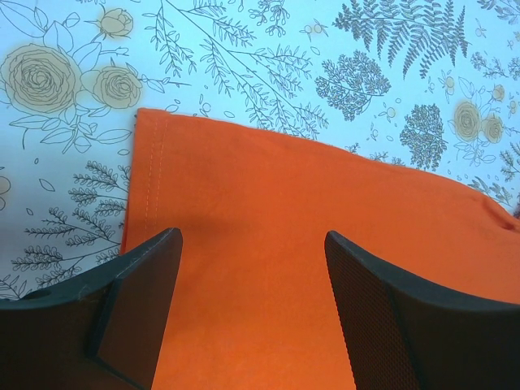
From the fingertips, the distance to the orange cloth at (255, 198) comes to 0.084 meters.
